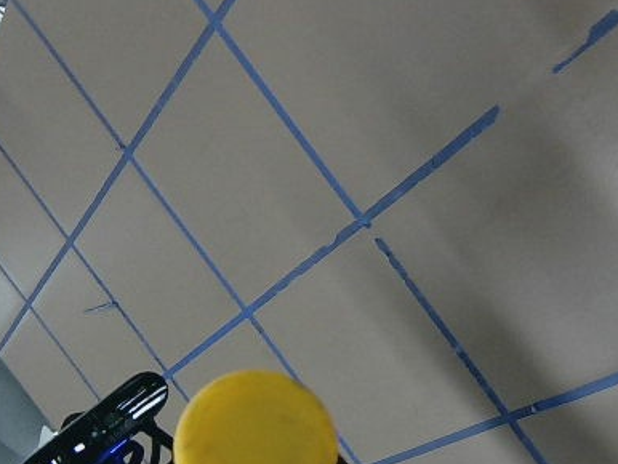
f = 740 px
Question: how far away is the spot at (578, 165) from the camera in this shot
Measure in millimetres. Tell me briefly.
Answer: About 569 millimetres.

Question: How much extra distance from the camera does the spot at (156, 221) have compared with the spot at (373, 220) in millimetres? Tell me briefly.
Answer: Estimated 220 millimetres.

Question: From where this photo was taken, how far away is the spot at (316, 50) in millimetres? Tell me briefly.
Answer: The camera is 679 millimetres from the spot at (316, 50).

